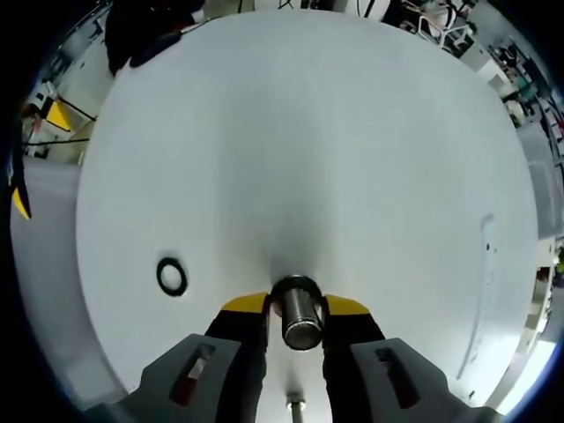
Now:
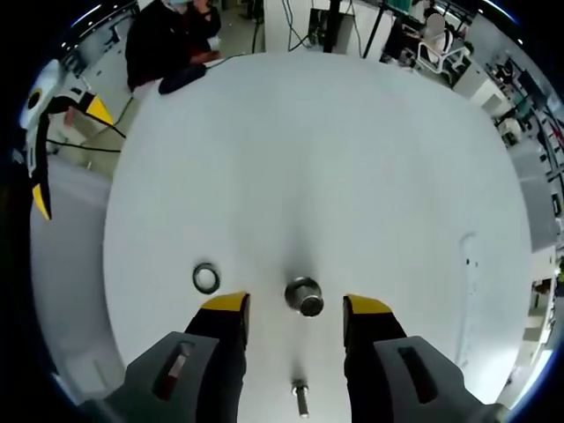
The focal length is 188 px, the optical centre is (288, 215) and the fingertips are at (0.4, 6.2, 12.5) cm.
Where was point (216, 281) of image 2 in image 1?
[183, 281]
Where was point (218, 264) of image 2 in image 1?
[185, 259]
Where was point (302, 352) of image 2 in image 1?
[297, 363]
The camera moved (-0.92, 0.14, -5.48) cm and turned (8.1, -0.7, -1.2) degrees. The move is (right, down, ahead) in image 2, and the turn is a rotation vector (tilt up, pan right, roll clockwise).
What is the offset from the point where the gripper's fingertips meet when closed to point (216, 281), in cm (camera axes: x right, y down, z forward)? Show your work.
Match in image 1: (183, 281)
Lens distortion: too large to triangulate
Estimated depth ≈ 18.0 cm
Right of the camera ≈ -7.6 cm
Down from the camera ≈ 7.0 cm
From the fingertips = (right, down, depth) - fingertips = (-7.6, 7.0, 18.0) - (0.4, 6.2, 12.5) = (-8.0, 0.8, 5.5) cm
Between the fingers? no
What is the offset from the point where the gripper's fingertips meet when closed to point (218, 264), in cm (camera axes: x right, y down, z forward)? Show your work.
Match in image 1: (185, 259)
Lens distortion: too large to triangulate
Estimated depth ≈ 18.6 cm
Right of the camera ≈ -7.4 cm
Down from the camera ≈ 5.3 cm
From the fingertips = (right, down, depth) - fingertips = (-7.4, 5.3, 18.6) - (0.4, 6.2, 12.5) = (-7.8, -0.9, 6.1) cm
Between the fingers? no
